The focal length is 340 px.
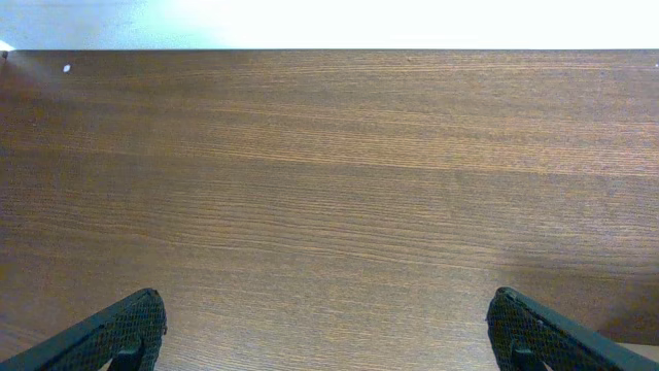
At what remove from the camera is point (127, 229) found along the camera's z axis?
0.399 meters

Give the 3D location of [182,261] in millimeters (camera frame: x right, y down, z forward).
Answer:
(-170, 85, 382)

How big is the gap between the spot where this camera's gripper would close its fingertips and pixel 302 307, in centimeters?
27.7

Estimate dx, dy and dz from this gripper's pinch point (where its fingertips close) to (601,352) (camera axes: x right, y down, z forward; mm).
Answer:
(50, -4, -36)

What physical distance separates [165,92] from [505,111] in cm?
41.8

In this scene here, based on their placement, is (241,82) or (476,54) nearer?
(476,54)

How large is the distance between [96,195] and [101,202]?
0.041 feet

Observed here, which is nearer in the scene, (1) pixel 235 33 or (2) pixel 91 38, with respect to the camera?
(1) pixel 235 33

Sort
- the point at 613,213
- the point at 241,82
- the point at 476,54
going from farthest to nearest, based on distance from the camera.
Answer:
the point at 241,82
the point at 476,54
the point at 613,213

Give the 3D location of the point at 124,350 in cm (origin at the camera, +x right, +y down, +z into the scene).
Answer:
(-4.9, 3.9, 7.8)

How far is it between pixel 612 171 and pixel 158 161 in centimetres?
51.4

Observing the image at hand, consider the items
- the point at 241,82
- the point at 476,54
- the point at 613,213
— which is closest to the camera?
the point at 613,213

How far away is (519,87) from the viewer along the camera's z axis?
1.242 feet

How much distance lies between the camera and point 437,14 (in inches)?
13.76

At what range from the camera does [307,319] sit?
35.1 cm

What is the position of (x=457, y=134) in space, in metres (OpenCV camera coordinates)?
(0.142, -0.059, 0.375)

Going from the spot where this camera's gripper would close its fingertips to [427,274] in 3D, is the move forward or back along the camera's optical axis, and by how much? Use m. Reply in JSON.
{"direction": "forward", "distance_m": 0.251}

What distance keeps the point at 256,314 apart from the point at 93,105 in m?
0.353

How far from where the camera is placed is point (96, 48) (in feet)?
1.506

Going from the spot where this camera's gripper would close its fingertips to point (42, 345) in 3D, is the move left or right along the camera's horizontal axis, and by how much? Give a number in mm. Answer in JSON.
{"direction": "left", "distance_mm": 53}

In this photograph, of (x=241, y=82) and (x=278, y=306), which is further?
(x=241, y=82)

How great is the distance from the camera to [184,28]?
397mm

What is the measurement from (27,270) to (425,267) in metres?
0.472

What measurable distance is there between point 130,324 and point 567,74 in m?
0.461

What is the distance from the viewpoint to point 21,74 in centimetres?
47.0

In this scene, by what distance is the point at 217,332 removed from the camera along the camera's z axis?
0.359 metres

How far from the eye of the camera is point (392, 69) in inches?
15.81
